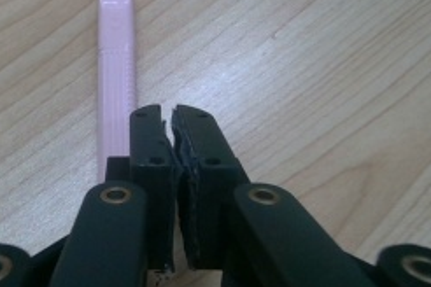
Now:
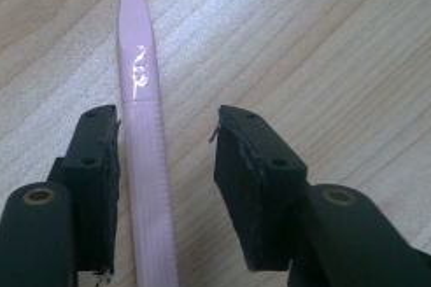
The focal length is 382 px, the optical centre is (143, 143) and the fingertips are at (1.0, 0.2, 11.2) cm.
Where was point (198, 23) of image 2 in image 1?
out of view
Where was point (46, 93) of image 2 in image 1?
[28, 45]
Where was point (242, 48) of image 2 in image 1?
[217, 18]
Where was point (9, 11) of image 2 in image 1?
out of view
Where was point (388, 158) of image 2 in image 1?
[364, 120]
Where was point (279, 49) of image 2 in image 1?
[252, 21]
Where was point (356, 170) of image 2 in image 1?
[333, 129]
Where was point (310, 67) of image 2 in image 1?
[283, 37]
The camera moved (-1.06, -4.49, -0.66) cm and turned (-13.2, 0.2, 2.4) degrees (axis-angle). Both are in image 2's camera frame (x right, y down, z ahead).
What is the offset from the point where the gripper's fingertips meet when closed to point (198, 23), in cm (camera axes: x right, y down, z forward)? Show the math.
Same point in image 1: out of view, so can't triangulate
Depth ~ 13.4 cm
Right of the camera = (x - centre x) * depth / focal length = (198 - 143) * 13.4 / 382 = 1.9 cm
Down from the camera = (y - centre y) * depth / focal length = (23 - 143) * 13.4 / 382 = -4.2 cm
From the fingertips = (right, down, depth) - fingertips = (1.9, -4.2, 13.4) - (1.0, 0.2, 11.2) = (0.9, -4.4, 2.2) cm
Would the fingertips close on that exact spot? no
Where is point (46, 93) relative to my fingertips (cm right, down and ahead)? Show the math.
Same point in image 1: (28, 45)
Lens distortion: small
Without the rotation = (28, 45) rotated by (13.2, -0.2, -2.4) degrees = (10, -51)
Disparity in y = -51 - 93 = -144 px
Pixels from centre = -51 - 143 = -194 px
Depth = (focal length * move down - pixels from centre * move ahead) / disparity = (382 * (-4.49) - (-194) * (-0.66)) / (-144) = (-1715.18 - 128.04) / (-144) = -1843.22 / (-144) = 12.8 cm
Right of the camera = (x - centre x) * depth / focal length = (46 - 143) * 12.8 / 382 = -3.3 cm
Down from the camera = (y - centre y) * depth / focal length = (93 - 143) * 12.8 / 382 = -1.7 cm
From the fingertips = (right, down, depth) - fingertips = (-3.3, -1.7, 12.8) - (1.0, 0.2, 11.2) = (-4.3, -1.9, 1.6) cm
Would the fingertips close on that exact spot? no
